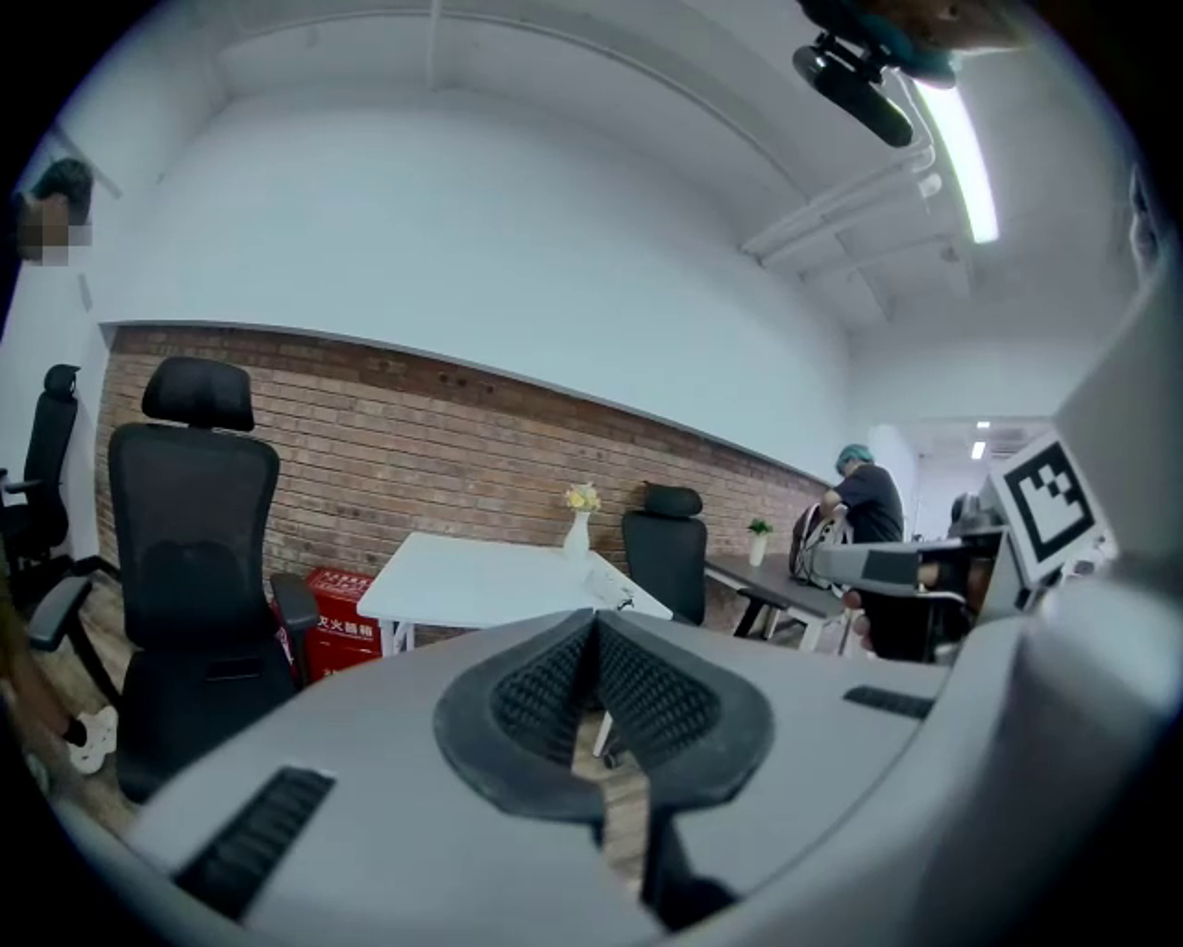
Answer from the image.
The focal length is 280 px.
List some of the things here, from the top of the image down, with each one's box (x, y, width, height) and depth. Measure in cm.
black office chair: [623, 483, 164, 153]; 127.1 cm
backpack: [789, 503, 63, 87]; 130.9 cm
white vase: [562, 510, 28, 52]; 110.6 cm
green potted plant: [749, 518, 24, 48]; 146.2 cm
gray table: [704, 555, 139, 96]; 94.6 cm

